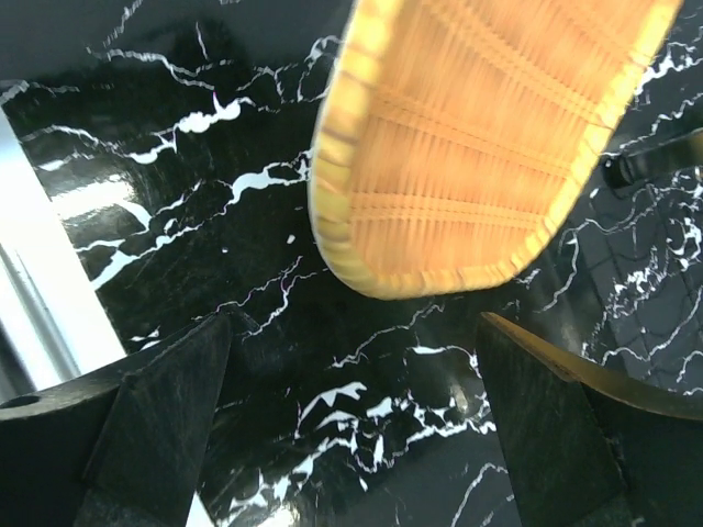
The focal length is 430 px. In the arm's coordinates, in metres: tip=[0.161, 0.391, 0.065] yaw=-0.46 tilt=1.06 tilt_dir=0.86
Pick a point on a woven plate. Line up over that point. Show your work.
Woven plate: pixel (472, 112)
Where the gripper would land: (304, 325)
Error right in the picture ~ 0.047 m
Error up in the picture ~ 0.081 m
Picture right, in the arm's axes = (cos(yaw), sin(yaw)) = (cos(-0.46), sin(-0.46)) = (0.896, -0.444)
Picture up, in the arm's axes = (-sin(yaw), cos(yaw)) = (0.444, 0.896)
Move = error right * picture right + error up * picture up = 0.047 * (0.896, -0.444) + 0.081 * (0.444, 0.896) = (0.078, 0.052) m
Target = tip + move = (0.161, 0.391) + (0.078, 0.052) = (0.239, 0.443) m
Length of the move = sqrt(0.078**2 + 0.052**2) = 0.094 m
Lined up to begin with (within 0.02 m)? 0.094 >= 0.02, so no
